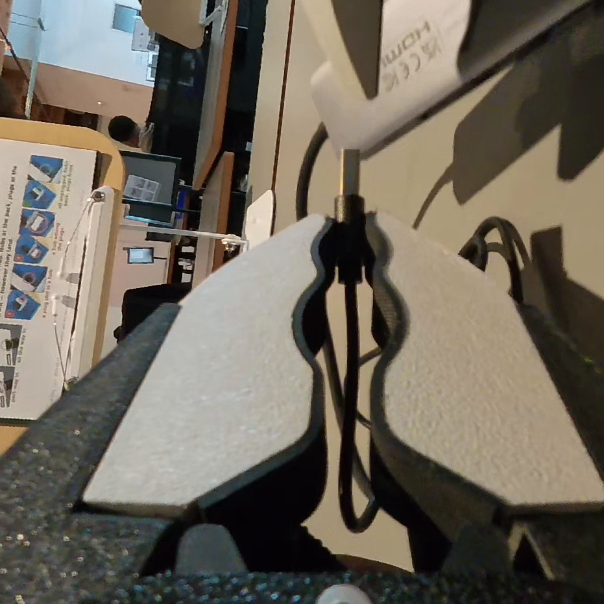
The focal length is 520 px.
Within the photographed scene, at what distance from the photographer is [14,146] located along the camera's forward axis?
1.846 feet

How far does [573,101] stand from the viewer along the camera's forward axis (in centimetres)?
13.3

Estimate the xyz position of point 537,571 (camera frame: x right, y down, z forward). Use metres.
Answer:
(0.027, 0.030, 0.060)

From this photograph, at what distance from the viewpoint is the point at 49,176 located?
1.853 feet

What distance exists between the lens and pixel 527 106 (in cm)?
15.1

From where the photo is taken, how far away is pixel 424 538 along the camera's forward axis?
18.2 cm

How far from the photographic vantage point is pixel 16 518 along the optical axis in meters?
0.07

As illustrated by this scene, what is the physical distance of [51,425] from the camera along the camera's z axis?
0.257 feet

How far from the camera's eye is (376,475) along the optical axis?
21.2cm

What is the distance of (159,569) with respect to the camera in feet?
0.21
